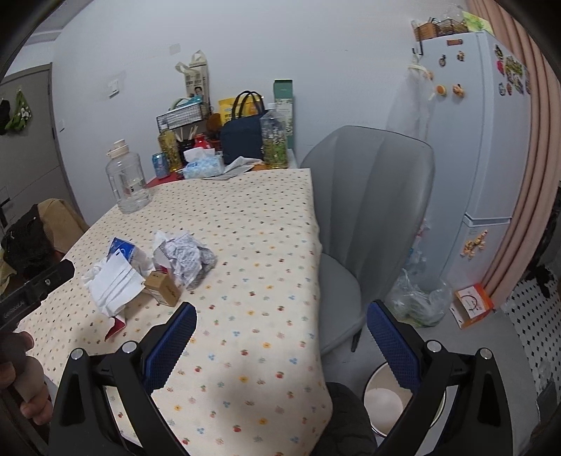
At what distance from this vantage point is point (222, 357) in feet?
0.67

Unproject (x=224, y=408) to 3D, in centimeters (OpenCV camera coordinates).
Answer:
(-5.5, 16.2, 15.6)

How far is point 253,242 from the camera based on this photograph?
14.67 inches

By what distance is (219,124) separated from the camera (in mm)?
934

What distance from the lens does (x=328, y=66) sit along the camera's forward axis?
0.79 m

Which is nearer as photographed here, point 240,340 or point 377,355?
point 240,340

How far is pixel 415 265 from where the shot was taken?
1.00m

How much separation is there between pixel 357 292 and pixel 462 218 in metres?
0.64

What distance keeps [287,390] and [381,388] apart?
0.61 metres

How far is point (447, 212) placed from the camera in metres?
0.81

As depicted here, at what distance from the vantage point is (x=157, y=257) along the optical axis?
0.29 meters

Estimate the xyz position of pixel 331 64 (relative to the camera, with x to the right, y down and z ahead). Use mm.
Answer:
(251, -878, 783)

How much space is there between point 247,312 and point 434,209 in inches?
43.59

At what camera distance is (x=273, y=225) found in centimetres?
41.4

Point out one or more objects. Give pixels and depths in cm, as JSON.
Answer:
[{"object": "bin", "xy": [382, 403], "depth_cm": 50.6}]

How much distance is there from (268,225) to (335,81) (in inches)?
36.49

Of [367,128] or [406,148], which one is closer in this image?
[406,148]

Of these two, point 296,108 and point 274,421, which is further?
point 296,108
